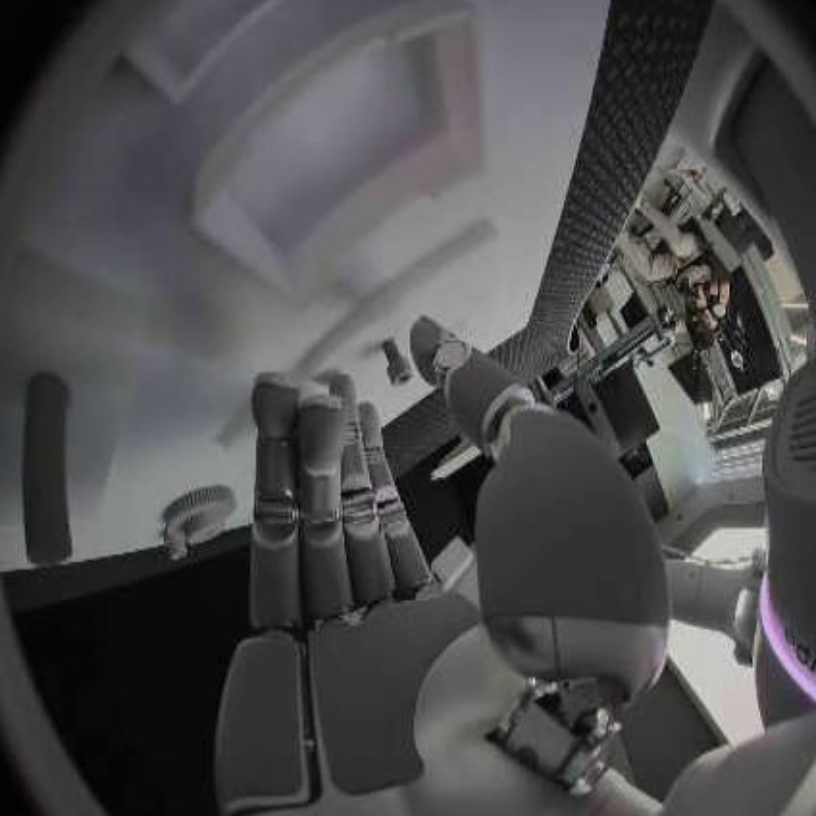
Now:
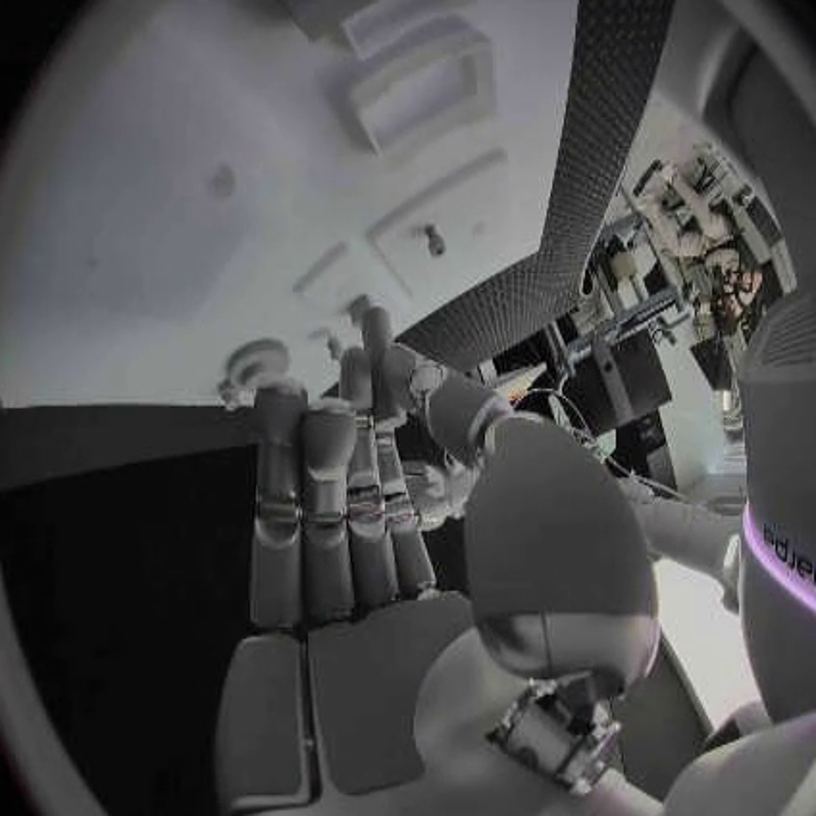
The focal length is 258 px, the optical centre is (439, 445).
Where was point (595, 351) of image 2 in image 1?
[579, 390]
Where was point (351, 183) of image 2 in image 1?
[258, 309]
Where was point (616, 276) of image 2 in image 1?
[594, 312]
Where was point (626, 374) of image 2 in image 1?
[612, 413]
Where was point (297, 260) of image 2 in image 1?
[212, 414]
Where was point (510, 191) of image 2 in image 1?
[500, 270]
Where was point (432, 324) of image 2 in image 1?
[407, 419]
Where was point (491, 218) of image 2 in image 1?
[475, 307]
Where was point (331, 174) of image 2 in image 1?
[222, 304]
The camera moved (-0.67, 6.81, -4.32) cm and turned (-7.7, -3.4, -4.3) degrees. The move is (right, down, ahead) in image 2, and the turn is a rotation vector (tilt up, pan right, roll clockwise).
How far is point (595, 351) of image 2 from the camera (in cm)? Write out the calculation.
In image 1: (579, 390)
Lens distortion: too large to triangulate
Estimated depth ≈ 106.5 cm
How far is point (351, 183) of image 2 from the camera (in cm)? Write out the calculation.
In image 1: (258, 309)
Lens distortion: too large to triangulate
Estimated depth ≈ 11.6 cm
